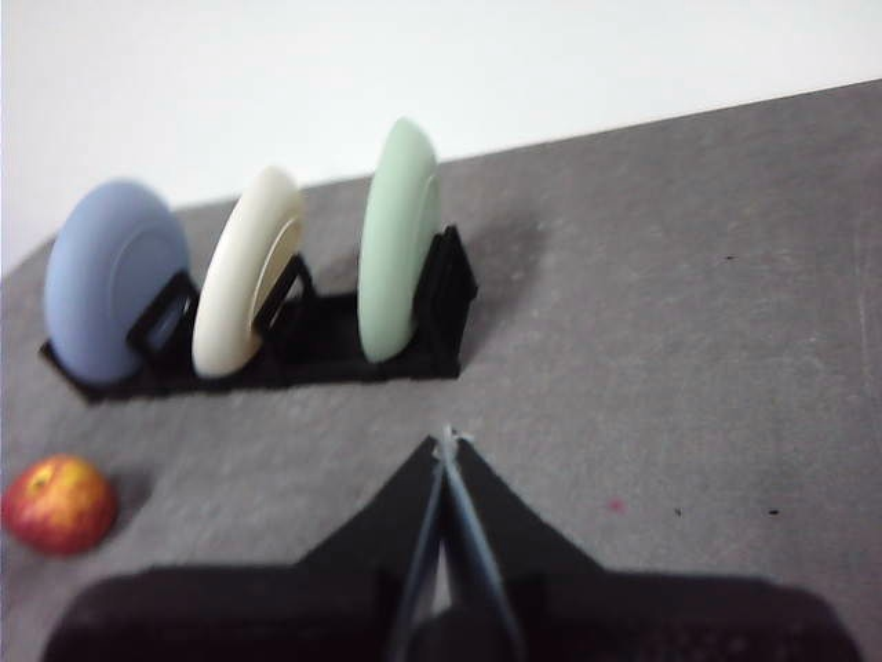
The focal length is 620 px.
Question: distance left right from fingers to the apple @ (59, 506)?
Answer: Left: 11.2 inches.

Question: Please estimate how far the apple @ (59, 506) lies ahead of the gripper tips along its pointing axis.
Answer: 10.2 inches.

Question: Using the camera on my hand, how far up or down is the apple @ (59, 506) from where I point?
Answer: Down: 8.3 inches.

